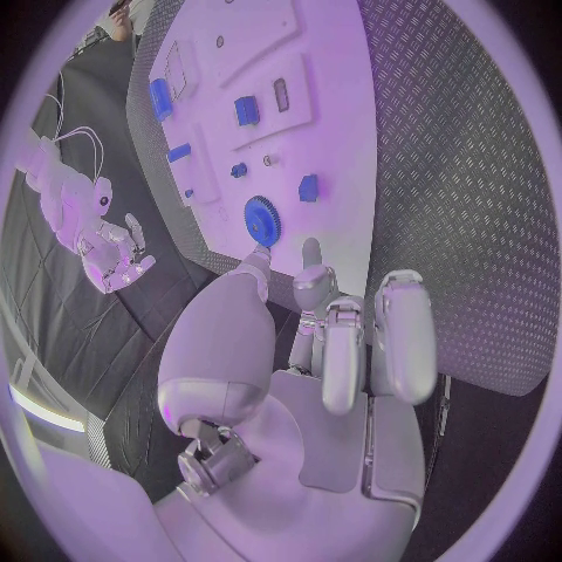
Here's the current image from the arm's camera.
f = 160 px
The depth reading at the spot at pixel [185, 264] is 118.9 centimeters.
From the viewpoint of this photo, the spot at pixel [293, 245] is 21.4 centimeters away.
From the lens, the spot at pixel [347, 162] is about 11.7 centimeters away.
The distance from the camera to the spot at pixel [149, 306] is 97.9 centimeters.
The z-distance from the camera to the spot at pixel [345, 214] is 14.6 centimeters.
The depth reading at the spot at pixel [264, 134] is 13.6 centimeters.
